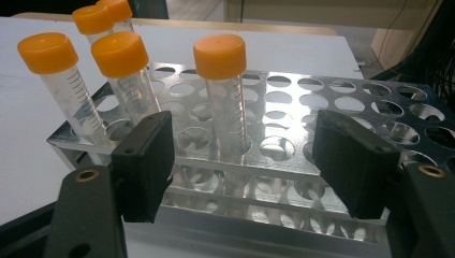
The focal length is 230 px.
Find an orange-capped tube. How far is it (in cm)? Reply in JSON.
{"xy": [119, 52], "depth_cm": 9.1}
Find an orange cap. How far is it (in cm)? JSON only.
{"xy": [46, 49], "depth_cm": 10.1}
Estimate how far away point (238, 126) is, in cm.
11.6
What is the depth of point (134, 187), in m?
0.071
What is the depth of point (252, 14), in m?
1.500
